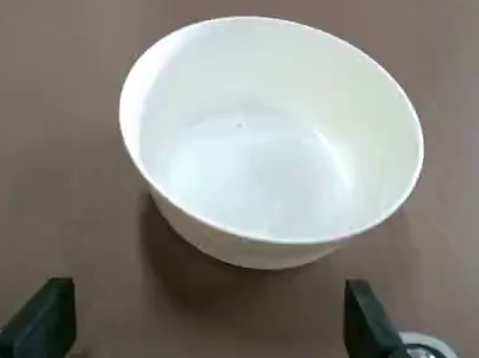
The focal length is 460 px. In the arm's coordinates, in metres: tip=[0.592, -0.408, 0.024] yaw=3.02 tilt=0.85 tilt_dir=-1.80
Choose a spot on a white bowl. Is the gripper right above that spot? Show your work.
White bowl: at (271, 143)
Spot straight below the gripper: (208, 311)
Offset right in the picture ≈ 0.027 m
Offset up in the picture ≈ 0.082 m
Picture right, in the arm's axes = (cos(yaw), sin(yaw)) = (cos(3.02), sin(3.02)) = (-0.993, 0.121)
Picture up, in the arm's axes = (-sin(yaw), cos(yaw)) = (-0.121, -0.993)
Move = offset right × picture right + offset up × picture up = 0.027 × (-0.993, 0.121) + 0.082 × (-0.121, -0.993) = (-0.037, -0.078) m
Target = tip + move = (0.592, -0.408) + (-0.037, -0.078) = (0.555, -0.486) m
Length of the move = √((-0.037)² + (-0.078)²) = 0.086 m
Lined up (within 0.02 m)? 0.086 ≥ 0.02, so no
